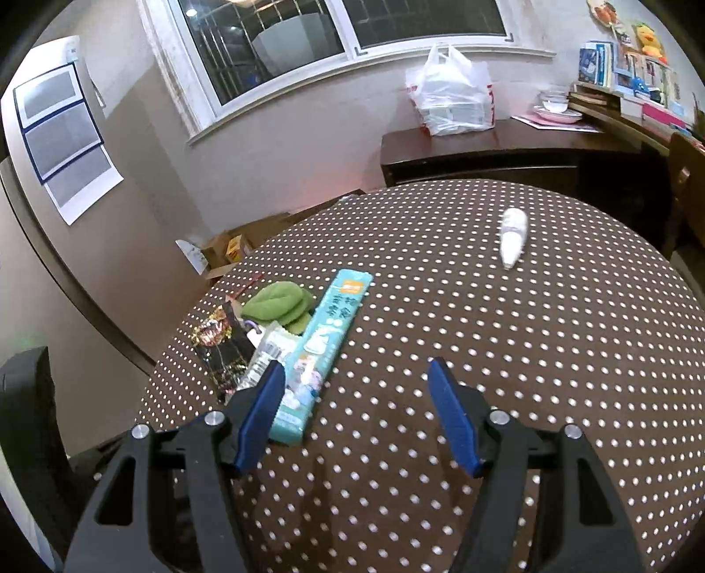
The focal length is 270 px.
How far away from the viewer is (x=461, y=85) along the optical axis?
0.581m

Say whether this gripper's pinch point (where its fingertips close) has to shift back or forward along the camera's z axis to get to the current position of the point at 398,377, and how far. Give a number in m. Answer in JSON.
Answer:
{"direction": "forward", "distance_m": 0.035}

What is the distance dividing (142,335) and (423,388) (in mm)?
947

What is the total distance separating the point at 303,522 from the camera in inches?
4.33

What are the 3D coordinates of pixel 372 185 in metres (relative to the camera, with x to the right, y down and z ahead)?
(0.073, -0.462, 1.081)

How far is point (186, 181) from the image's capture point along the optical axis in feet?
3.623

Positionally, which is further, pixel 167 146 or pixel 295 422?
pixel 167 146

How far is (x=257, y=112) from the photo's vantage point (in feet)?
2.844

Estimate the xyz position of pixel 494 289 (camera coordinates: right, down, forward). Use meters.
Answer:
(0.106, -0.004, 0.187)

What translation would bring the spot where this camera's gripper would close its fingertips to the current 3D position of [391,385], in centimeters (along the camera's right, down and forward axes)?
(2.1, 1.9, 3.3)

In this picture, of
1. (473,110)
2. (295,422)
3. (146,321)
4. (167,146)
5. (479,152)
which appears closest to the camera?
(295,422)

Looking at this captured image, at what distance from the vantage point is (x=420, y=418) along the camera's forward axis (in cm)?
14.1

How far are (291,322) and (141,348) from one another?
84.4cm

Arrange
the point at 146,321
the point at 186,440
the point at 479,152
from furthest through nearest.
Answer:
the point at 146,321 > the point at 479,152 > the point at 186,440

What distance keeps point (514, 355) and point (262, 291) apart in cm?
19.5

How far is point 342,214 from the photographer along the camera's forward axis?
0.343 m

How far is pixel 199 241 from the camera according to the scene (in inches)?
53.70

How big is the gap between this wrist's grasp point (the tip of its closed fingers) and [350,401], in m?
0.044

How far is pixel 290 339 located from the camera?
0.629ft

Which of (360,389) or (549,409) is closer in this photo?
(549,409)

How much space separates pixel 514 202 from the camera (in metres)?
0.257

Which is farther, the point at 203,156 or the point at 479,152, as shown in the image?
the point at 203,156

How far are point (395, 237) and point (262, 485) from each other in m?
0.248

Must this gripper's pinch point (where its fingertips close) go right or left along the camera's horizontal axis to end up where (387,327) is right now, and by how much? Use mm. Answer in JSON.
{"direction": "right", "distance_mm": 22}

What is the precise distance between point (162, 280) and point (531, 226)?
3.572 ft

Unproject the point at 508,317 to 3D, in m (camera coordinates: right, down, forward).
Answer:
(0.106, 0.015, 0.167)

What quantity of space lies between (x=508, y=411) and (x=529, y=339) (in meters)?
0.052
